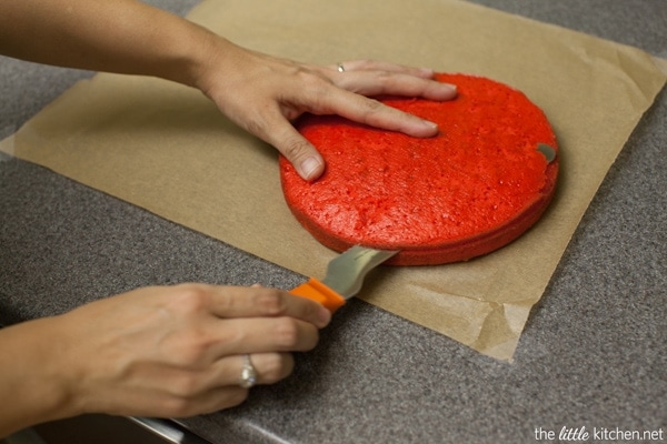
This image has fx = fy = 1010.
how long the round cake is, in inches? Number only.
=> 8
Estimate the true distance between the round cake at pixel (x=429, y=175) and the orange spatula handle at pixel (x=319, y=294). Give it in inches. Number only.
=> 5
